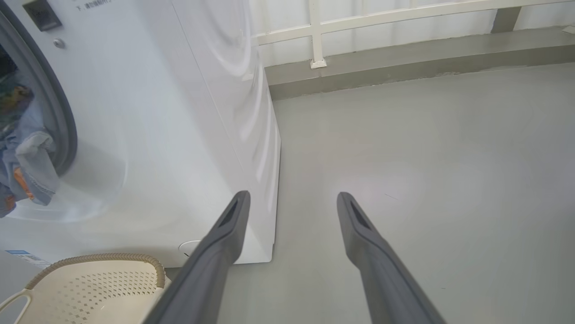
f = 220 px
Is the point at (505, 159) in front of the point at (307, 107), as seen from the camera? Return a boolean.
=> true
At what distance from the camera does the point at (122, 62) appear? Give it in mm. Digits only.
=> 176
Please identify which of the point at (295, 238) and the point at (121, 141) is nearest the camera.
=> point at (121, 141)
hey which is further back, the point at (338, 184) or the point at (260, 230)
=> point at (338, 184)
